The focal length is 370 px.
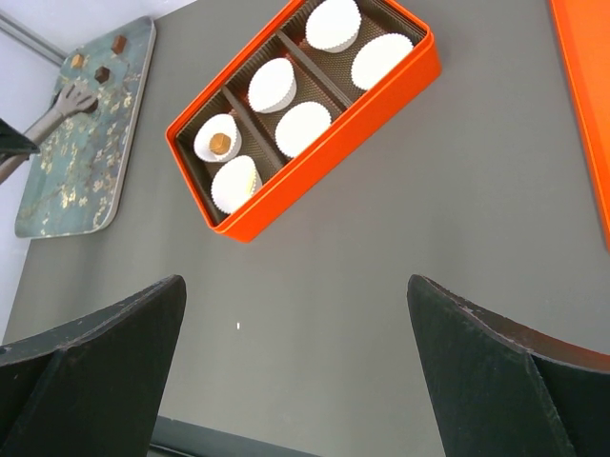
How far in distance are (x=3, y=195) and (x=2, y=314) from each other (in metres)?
0.24

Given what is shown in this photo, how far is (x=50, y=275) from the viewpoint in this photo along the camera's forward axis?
2.206ft

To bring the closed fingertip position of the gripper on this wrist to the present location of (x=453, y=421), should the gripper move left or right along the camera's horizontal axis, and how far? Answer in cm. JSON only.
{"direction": "right", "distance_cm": 4.6}

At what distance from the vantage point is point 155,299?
0.390 ft

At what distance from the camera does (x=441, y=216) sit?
1.219 feet

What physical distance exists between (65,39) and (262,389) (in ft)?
2.90

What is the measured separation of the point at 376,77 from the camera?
415 millimetres

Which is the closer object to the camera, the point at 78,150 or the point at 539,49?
the point at 539,49

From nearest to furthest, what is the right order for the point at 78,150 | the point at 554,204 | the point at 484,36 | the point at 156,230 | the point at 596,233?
the point at 596,233 < the point at 554,204 < the point at 484,36 < the point at 156,230 < the point at 78,150

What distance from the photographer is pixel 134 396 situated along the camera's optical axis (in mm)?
104

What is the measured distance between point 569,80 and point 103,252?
666mm

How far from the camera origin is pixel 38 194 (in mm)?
762

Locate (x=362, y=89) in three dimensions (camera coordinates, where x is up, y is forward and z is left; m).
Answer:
(0.162, 0.422, -0.065)

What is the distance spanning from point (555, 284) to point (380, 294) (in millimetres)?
152

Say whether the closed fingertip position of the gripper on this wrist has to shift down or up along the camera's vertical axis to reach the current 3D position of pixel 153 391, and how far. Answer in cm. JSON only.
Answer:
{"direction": "down", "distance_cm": 3.0}

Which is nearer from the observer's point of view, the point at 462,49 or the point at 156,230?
the point at 462,49

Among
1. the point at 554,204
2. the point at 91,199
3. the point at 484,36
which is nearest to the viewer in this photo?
the point at 554,204

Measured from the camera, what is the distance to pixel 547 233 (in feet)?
1.06

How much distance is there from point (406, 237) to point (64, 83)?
2.848ft

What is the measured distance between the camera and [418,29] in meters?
0.38

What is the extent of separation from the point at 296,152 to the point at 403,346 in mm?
239

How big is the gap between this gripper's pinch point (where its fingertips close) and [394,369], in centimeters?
25.0

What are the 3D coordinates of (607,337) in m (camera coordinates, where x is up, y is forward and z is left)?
(-0.082, 0.287, -0.235)

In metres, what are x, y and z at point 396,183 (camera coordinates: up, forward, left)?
(0.053, 0.404, -0.099)

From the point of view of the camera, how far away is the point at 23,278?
2.342 ft

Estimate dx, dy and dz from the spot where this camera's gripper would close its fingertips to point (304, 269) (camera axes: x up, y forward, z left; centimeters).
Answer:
(-2.4, 28.0, -0.3)

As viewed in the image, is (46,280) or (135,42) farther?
(135,42)
